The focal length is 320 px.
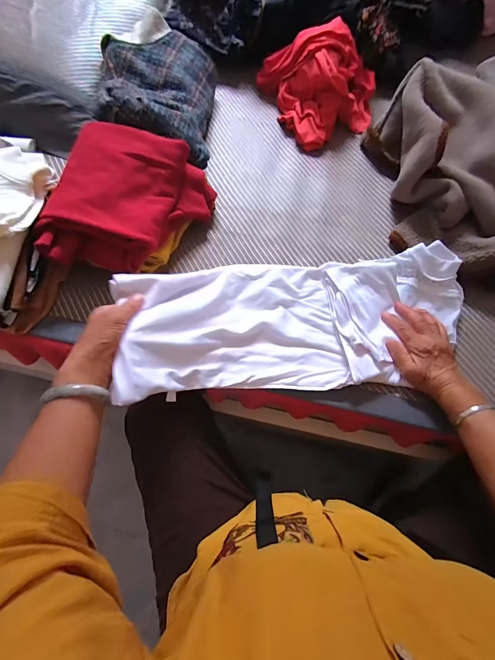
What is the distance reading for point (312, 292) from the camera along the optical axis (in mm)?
551

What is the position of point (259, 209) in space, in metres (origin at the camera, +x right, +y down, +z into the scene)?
(0.023, -0.242, 0.635)

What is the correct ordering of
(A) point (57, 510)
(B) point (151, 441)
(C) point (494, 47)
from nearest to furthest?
1. (A) point (57, 510)
2. (B) point (151, 441)
3. (C) point (494, 47)

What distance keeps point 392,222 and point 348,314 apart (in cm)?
24.9

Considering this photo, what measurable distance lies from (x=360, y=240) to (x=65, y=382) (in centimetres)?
54.3

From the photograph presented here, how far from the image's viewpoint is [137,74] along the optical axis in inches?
23.93

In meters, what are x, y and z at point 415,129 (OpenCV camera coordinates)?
(0.299, -0.355, 0.564)

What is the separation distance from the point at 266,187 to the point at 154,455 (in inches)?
21.64

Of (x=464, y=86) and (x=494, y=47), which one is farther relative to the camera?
(x=494, y=47)

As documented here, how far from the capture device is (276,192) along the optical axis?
65.5 cm

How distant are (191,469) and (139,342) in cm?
21.6

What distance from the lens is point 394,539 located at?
0.326 m

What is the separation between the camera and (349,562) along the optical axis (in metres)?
0.265

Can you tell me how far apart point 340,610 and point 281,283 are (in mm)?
425

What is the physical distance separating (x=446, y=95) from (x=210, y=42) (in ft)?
1.735

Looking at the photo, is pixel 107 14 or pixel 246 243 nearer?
pixel 246 243

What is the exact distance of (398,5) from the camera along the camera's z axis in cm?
74.8

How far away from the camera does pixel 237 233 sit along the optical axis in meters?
0.612

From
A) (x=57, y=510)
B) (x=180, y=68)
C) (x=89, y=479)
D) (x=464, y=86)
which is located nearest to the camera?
(x=57, y=510)

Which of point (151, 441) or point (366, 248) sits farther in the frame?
point (366, 248)

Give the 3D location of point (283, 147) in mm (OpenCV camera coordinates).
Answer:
(81, -404, 702)

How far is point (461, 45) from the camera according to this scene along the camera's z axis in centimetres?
80.5

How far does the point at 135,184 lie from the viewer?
1.604 ft
